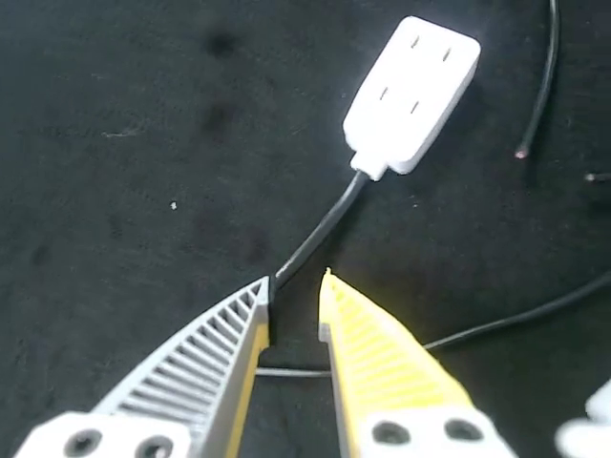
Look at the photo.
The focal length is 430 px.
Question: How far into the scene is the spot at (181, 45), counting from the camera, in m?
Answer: 0.203 m, roughly.

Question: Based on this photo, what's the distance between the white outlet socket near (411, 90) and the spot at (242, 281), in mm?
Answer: Best guess: 94 mm.

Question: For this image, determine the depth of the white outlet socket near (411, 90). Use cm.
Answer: The depth is 15.2 cm.

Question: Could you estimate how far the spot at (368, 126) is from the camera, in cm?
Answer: The depth is 15.5 cm.

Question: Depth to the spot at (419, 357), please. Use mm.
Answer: Roughly 94 mm.

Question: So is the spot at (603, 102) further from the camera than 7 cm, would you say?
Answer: Yes.

